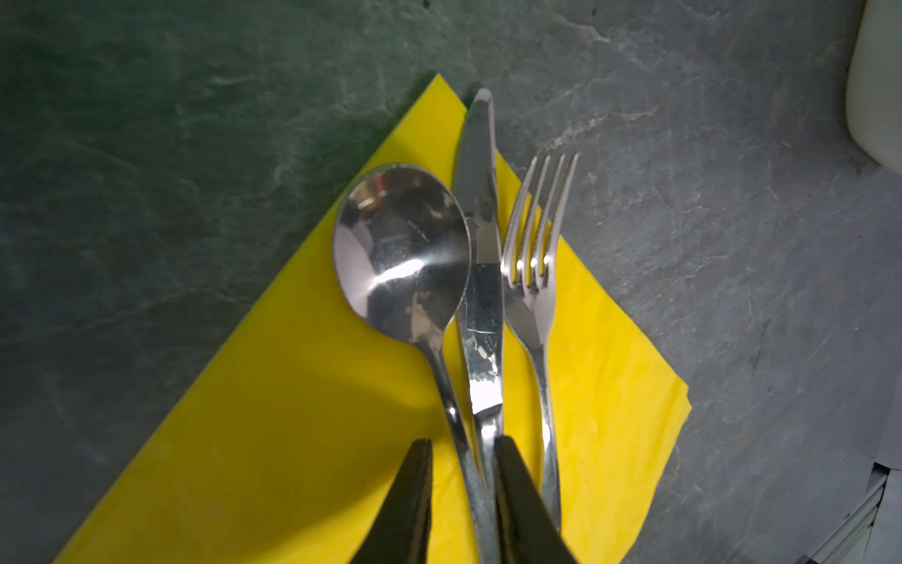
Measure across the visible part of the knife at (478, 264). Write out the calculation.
True size ≈ 12.1 cm
Opposite edges: (471, 105), (489, 505)
Size in the image = √((489 − 471)² + (505 − 105)²) = 400 px
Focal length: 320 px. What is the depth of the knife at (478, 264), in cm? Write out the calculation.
Depth = focal length × true size ÷ size in the image = 320 × 12.1 ÷ 400 = 9.7 cm
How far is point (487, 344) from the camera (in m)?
0.103
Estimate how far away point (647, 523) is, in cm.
17.4
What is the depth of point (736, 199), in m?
0.157
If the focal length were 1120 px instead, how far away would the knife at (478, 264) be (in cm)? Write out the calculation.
Depth = focal length × true size ÷ size in the image = 1120 × 12.1 ÷ 400 = 33.9 cm
